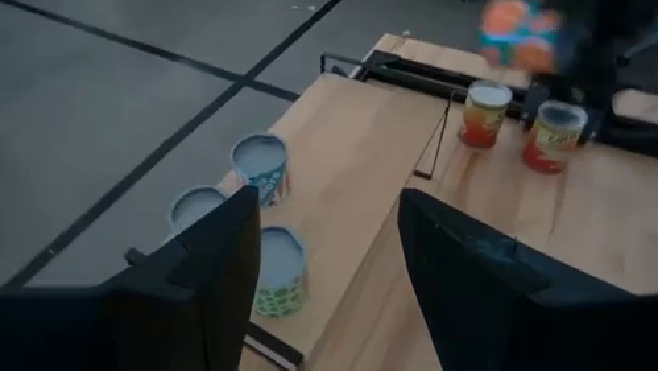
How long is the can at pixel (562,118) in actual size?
It measures roughly 11.5 cm.

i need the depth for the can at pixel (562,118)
Somewhere near 66.2 cm.

